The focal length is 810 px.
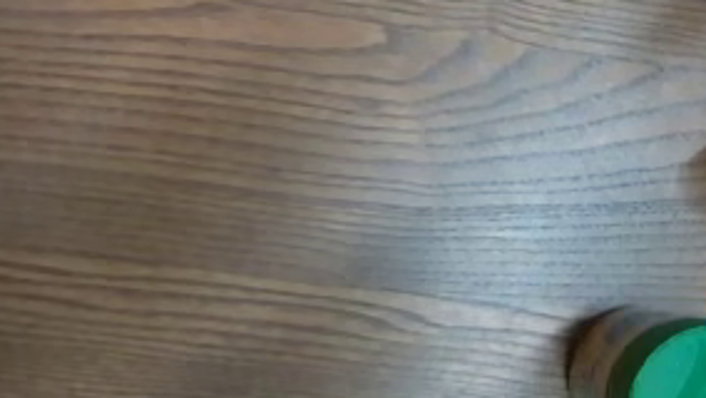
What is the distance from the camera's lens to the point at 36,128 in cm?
37.8

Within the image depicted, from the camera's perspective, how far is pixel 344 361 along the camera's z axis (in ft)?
1.217

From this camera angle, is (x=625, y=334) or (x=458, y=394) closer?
(x=625, y=334)

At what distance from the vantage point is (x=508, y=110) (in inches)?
14.81

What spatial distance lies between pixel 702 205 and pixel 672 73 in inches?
2.54

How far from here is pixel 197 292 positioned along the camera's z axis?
373mm

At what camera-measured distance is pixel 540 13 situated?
37.9 centimetres

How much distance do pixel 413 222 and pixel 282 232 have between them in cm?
6.0

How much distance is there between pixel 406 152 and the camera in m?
0.376

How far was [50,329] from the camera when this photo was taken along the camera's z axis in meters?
0.373

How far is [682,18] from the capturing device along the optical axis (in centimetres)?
37.8

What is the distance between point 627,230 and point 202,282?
7.85 inches

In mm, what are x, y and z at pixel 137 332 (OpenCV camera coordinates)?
(-97, 61, 373)

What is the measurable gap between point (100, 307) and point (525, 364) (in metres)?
0.196

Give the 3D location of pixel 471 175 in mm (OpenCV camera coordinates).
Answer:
(55, -11, 375)

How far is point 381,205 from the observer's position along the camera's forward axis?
0.375 metres

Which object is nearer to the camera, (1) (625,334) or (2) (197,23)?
(1) (625,334)

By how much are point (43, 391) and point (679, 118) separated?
1.051 ft

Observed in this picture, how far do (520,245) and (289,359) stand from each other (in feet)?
0.392

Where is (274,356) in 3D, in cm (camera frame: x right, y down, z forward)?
(-3.5, 7.3, 37.1)
